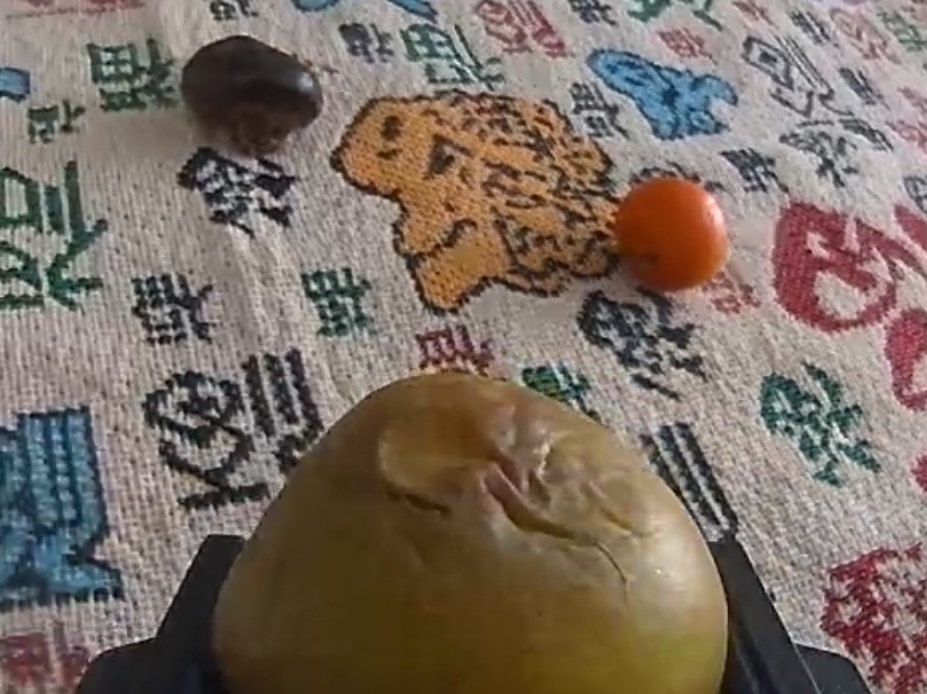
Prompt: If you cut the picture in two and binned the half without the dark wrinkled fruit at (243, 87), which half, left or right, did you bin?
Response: right

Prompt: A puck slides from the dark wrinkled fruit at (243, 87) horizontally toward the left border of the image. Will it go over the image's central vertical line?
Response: no

